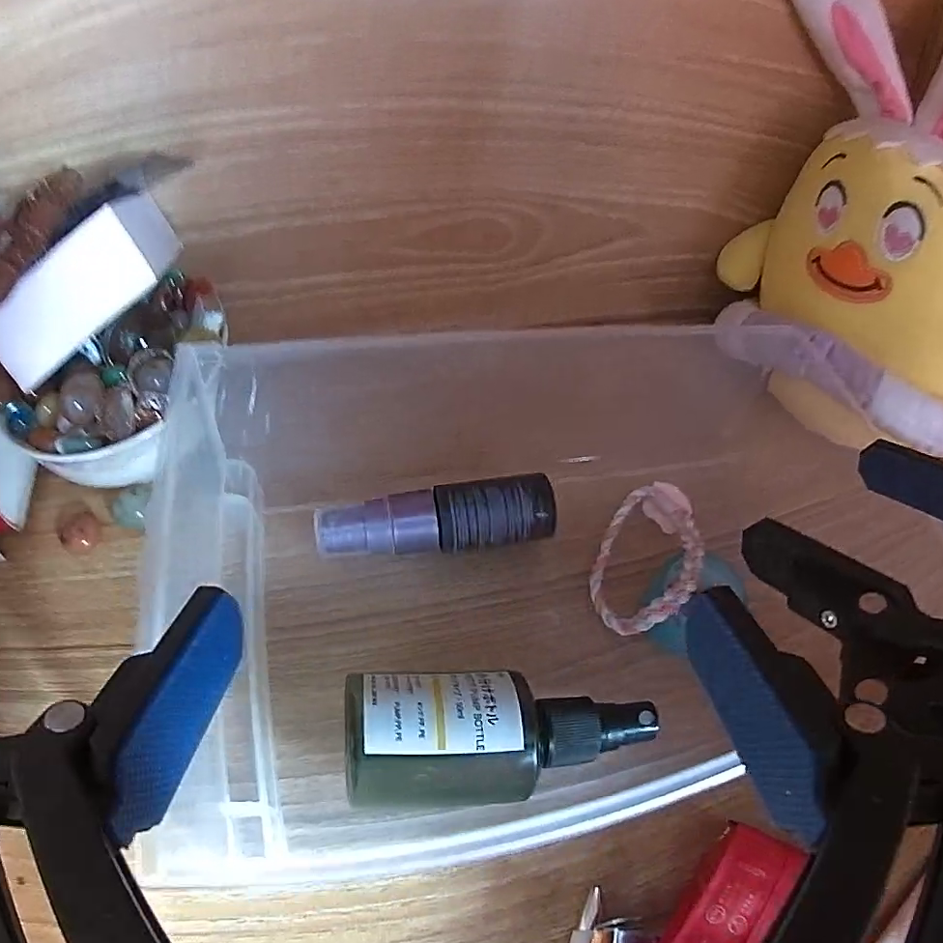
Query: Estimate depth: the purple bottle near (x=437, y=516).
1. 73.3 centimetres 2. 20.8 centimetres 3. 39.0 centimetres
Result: 2. 20.8 centimetres
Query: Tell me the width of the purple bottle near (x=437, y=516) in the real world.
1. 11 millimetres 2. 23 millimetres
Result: 2. 23 millimetres
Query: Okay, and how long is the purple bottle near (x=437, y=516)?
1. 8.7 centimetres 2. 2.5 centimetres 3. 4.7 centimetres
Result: 1. 8.7 centimetres
